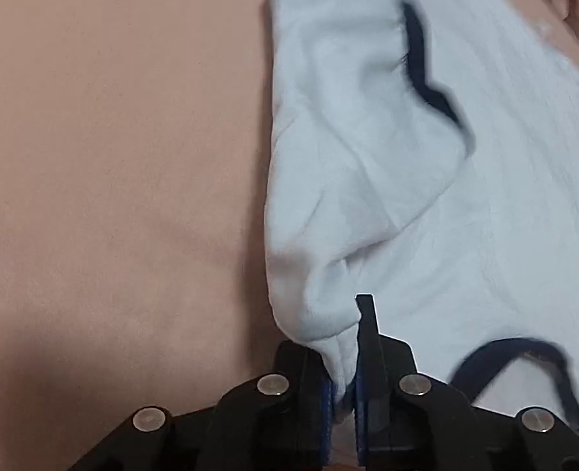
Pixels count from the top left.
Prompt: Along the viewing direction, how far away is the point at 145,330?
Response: Looks like 11.0 centimetres.

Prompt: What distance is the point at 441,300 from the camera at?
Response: Looks like 15.8 centimetres.

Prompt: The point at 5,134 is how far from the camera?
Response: I'd estimate 10.2 centimetres.

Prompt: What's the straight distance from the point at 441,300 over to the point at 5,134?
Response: About 17.5 centimetres.

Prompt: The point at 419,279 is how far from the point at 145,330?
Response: ~10.6 centimetres

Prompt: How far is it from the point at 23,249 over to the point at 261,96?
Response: Just about 10.6 centimetres.

